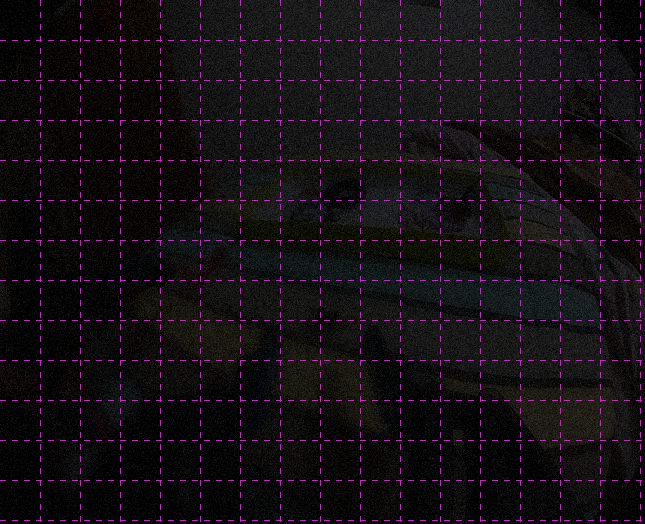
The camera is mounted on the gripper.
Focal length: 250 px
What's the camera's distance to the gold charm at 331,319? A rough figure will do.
17 cm
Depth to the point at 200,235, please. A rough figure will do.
31 cm
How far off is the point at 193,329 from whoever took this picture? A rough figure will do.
19 cm
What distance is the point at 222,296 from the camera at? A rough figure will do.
22 cm
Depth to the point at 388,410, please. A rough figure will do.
7 cm
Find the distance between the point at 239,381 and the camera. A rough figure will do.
8 cm
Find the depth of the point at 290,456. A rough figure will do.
11 cm
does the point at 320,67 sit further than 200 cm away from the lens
no
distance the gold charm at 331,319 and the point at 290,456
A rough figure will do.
10 cm
